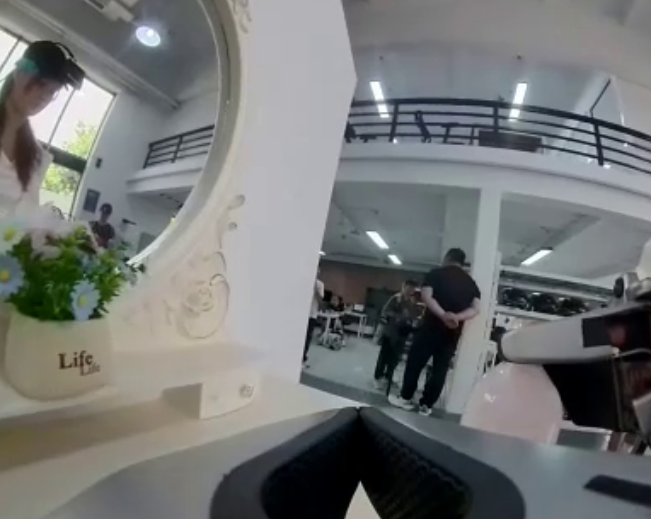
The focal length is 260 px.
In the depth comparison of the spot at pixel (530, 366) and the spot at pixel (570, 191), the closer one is the spot at pixel (530, 366).
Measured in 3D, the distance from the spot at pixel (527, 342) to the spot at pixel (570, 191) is 3.16 metres.
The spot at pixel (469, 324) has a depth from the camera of 2.19 metres.
